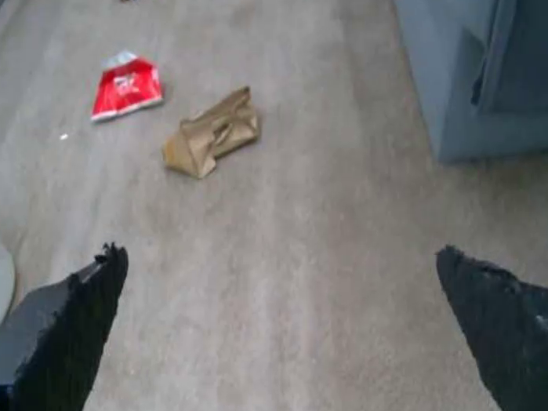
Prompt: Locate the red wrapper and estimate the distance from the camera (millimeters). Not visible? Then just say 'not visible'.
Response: (128,85), 808 mm

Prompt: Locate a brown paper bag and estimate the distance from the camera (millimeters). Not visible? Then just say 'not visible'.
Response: (213,132), 677 mm

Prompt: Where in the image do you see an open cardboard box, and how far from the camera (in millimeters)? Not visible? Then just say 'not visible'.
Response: not visible

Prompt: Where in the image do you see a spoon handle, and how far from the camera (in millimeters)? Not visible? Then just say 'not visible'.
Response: not visible

